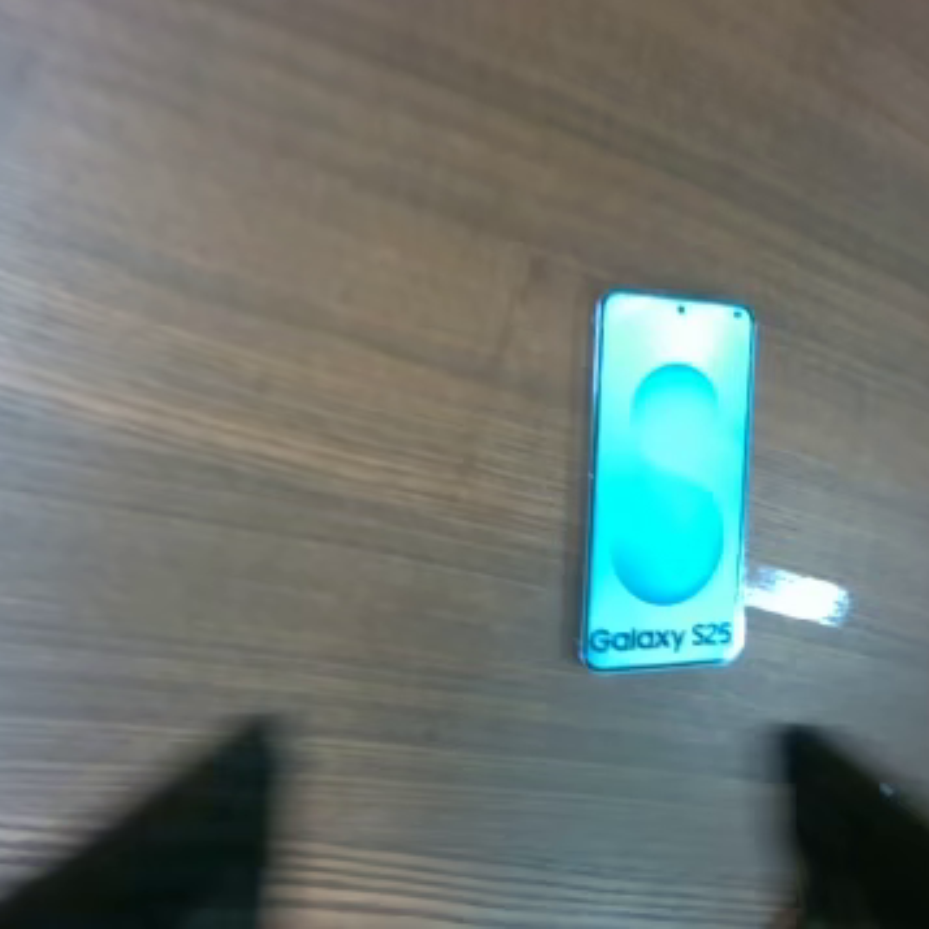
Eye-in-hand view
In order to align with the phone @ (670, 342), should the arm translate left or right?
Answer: right
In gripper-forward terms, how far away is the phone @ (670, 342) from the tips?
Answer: 249 mm
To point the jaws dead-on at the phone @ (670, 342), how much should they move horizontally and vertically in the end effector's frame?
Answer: right: 48 mm and down: 31 mm
